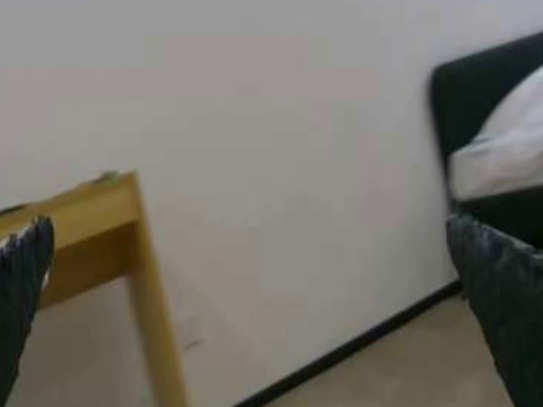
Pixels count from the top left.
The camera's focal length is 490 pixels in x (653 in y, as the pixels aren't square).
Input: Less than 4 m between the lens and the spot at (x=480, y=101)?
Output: Yes.
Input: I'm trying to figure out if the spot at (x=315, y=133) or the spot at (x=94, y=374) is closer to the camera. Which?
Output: The spot at (x=94, y=374).
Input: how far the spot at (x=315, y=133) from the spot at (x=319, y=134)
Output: Roughly 0.02 m.
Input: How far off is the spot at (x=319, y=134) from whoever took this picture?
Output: Roughly 2.11 m.
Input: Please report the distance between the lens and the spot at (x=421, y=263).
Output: Roughly 2.30 m.
